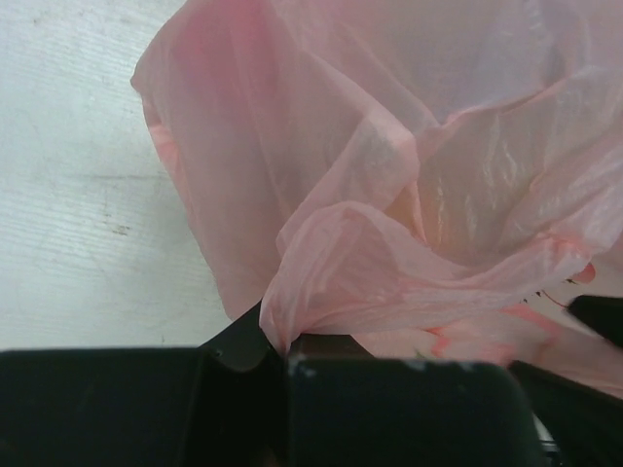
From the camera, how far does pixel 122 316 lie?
25.4 centimetres

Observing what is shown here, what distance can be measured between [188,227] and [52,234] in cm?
8.0

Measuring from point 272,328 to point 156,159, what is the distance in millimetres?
183

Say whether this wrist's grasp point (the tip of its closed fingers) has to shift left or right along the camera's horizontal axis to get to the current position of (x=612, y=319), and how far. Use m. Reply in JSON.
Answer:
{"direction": "right", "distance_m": 0.158}

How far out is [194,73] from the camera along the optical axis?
17.4 centimetres

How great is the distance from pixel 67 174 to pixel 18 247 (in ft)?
0.174

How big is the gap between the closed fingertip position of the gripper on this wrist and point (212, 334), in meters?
0.151

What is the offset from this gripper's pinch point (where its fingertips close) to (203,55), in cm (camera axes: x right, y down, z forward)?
(-4.3, -10.0, 2.3)

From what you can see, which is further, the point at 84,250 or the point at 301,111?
the point at 84,250

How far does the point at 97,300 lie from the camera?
24.7 cm

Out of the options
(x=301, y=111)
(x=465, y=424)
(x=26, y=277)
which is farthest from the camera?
(x=26, y=277)

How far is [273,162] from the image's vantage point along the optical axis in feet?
0.601

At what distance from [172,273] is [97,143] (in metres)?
0.092

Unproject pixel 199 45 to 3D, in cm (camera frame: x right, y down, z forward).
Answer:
(-5.0, -8.7, 17.1)

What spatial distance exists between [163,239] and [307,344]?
0.194m

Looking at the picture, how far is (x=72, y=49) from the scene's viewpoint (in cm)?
21.0

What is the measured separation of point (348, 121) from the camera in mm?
170

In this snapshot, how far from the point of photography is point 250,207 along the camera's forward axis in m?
0.190

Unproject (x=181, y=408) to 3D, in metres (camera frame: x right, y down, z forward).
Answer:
(-0.011, 0.014, 0.032)

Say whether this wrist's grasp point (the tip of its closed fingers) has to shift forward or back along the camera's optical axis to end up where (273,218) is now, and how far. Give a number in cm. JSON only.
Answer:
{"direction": "forward", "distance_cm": 3.9}

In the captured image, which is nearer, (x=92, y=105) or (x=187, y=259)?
(x=92, y=105)

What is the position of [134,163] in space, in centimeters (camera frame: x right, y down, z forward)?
(-10.7, -4.5, 23.4)

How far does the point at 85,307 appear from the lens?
0.245 meters

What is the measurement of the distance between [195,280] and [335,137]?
0.147m

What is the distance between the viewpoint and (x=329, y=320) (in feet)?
0.317

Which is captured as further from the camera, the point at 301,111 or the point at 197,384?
the point at 301,111

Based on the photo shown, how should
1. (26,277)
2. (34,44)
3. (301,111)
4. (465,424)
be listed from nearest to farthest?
(465,424) < (301,111) < (34,44) < (26,277)
